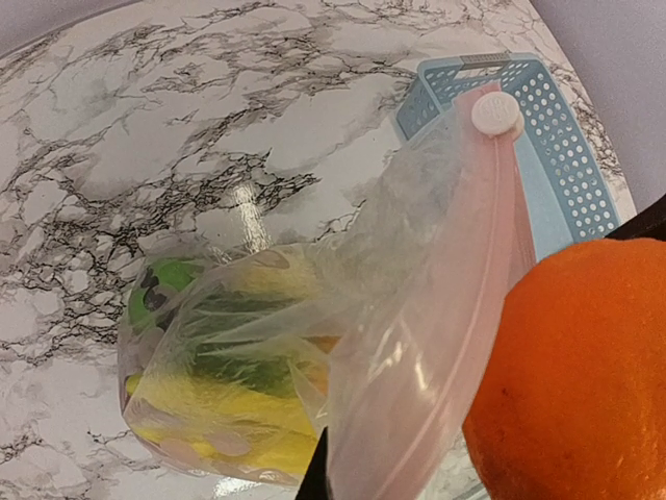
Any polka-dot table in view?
No.
How much distance separates the camera from the point at (617, 59), in inches? Answer in a sentence.
From the lens, the point at (617, 59) is about 16.9 inches away.
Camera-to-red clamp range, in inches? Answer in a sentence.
This photo doesn't show any red clamp.
Point to the white slider.
(496, 110)
